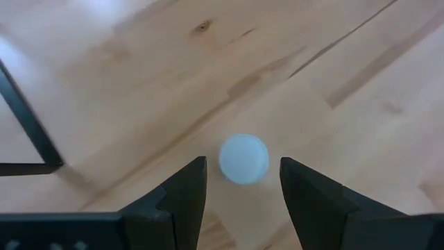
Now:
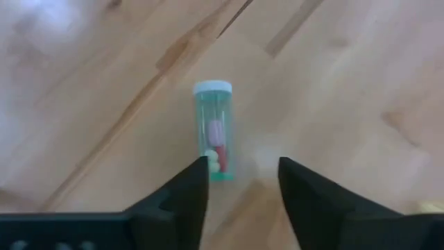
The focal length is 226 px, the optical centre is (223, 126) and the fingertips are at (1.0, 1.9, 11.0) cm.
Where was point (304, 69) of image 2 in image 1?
[358, 126]
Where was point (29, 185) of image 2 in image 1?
[96, 170]
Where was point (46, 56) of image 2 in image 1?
[132, 61]
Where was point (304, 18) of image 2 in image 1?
[366, 80]
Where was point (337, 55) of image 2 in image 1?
[389, 119]
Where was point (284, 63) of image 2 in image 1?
[340, 116]
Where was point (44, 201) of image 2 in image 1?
[105, 187]
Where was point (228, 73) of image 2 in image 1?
[289, 113]
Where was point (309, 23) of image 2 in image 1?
[369, 85]
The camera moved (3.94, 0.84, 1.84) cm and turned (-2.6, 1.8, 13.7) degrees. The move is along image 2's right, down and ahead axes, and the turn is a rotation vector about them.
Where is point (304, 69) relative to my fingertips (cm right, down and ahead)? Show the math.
Same point in image 1: (358, 126)
Lens distortion: small
Without the rotation = (358, 126) rotated by (2.6, -1.8, -13.7) degrees = (344, 85)
Disparity in x = 344 - 304 = 40 px
Pixels from centre = 344 - 223 = 121 px
Depth = (focal length · move right - pixels from centre · move ahead) / disparity = (226 · 3.94 - 121 · 1.84) / 40 = (890.44 - 222.64) / 40 = 667.8 / 40 = 16.7 cm
Right of the camera = (x - centre x) · depth / focal length = (304 - 223) · 16.7 / 226 = 6.0 cm
Down from the camera = (y - centre y) · depth / focal length = (69 - 126) · 16.7 / 226 = -4.2 cm
Offset = (right, down, depth) - fingertips = (6.0, -4.2, 16.7) - (1.0, 1.9, 11.0) = (5.0, -6.1, 5.7) cm
Would the fingertips close on that exact spot? no
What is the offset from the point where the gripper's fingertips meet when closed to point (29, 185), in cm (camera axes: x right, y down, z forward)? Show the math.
Same point in image 1: (96, 170)
Lens distortion: small
Without the rotation = (96, 170) rotated by (2.6, -1.8, -13.7) degrees = (101, 190)
Disparity in x = 101 - 29 = 72 px
Pixels from centre = 101 - 223 = -122 px
Depth = (focal length · move right - pixels from centre · move ahead) / disparity = (226 · 3.94 - (-122) · 1.84) / 72 = (890.44 - (-224.48)) / 72 = 1114.92 / 72 = 15.5 cm
Right of the camera ≈ -13.6 cm
Down from the camera ≈ 4.1 cm
Offset = (right, down, depth) - fingertips = (-13.6, 4.1, 15.5) - (1.0, 1.9, 11.0) = (-14.6, 2.2, 4.5) cm
Would the fingertips close on that exact spot? no
